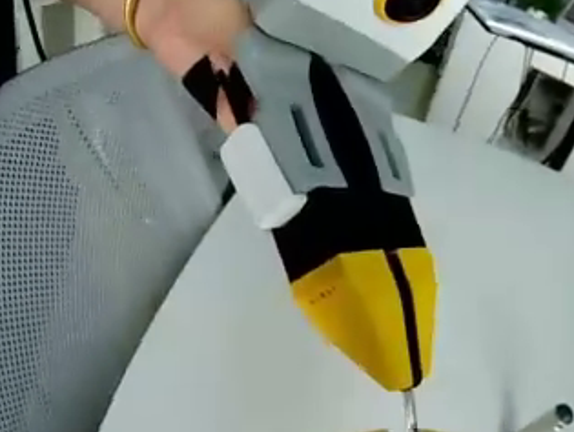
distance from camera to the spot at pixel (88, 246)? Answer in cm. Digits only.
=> 25.4
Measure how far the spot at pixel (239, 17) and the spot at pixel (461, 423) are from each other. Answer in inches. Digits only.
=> 9.8
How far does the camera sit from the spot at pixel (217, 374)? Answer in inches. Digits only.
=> 8.7
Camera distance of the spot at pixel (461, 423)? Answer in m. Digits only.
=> 0.197
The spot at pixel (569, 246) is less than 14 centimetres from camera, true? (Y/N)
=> N
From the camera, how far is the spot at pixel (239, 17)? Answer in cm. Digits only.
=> 13.5
